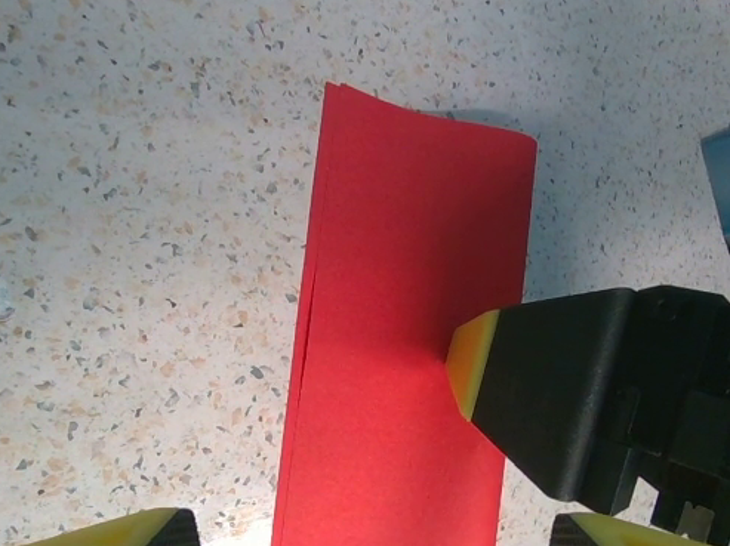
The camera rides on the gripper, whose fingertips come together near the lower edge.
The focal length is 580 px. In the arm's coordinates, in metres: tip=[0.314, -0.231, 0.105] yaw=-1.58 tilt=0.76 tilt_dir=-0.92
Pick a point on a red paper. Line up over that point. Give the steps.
Red paper: at (419, 212)
Spot straight below the gripper: (181, 433)
Offset right in the image ≈ 0.088 m
Offset up in the image ≈ 0.073 m
Image right, in the arm's axes = (cos(yaw), sin(yaw)) = (cos(-1.58), sin(-1.58)) = (-0.009, -1.000)
Image up, in the arm's axes = (-sin(yaw), cos(yaw)) = (1.000, -0.009)
Move = offset right · image right + offset up · image up = 0.088 · (-0.009, -1.000) + 0.073 · (1.000, -0.009) = (0.072, -0.089) m
Goal = tip + move = (0.314, -0.231) + (0.072, -0.089) = (0.386, -0.320) m
Distance to move = √(0.072² + (-0.089)²) = 0.114 m
Lined up before moving (within 0.02 m)? 0.114 ≥ 0.02, so no
